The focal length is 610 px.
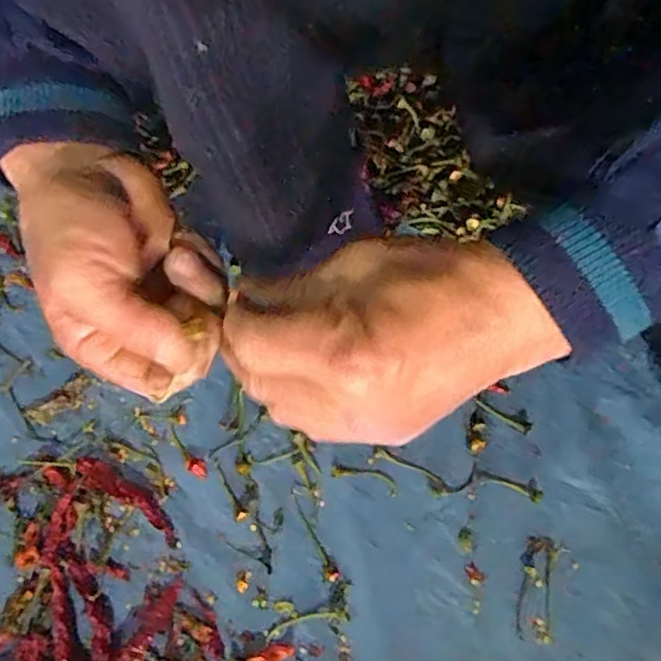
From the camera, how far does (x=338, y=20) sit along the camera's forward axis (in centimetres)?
46.2

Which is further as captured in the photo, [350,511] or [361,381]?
[350,511]

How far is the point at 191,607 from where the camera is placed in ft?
1.201

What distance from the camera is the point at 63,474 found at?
38.6cm

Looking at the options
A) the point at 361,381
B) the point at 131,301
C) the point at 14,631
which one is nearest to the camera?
the point at 361,381

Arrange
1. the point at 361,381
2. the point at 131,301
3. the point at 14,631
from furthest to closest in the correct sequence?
the point at 14,631
the point at 131,301
the point at 361,381

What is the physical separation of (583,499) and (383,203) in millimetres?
256

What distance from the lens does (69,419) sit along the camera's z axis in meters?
0.409

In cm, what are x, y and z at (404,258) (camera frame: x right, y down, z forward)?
(3.0, -2.9, 25.4)

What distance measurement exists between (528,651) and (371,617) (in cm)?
9.6

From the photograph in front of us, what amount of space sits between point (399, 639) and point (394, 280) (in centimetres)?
24.6

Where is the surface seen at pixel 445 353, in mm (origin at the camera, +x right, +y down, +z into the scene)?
(45, 10, 240)

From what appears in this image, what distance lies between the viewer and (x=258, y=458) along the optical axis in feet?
1.324

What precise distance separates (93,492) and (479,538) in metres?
0.256

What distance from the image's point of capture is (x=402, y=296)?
240 mm

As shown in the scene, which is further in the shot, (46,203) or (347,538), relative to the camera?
(347,538)

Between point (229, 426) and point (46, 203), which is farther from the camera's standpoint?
point (229, 426)

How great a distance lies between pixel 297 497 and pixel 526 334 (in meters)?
0.208

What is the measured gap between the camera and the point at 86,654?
0.347 meters

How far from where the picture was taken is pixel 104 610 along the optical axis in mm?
360

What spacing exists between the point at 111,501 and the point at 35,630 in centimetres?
8.9

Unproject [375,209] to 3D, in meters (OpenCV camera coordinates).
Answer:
(0.034, -0.092, 0.480)

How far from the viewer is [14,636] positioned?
0.351 metres
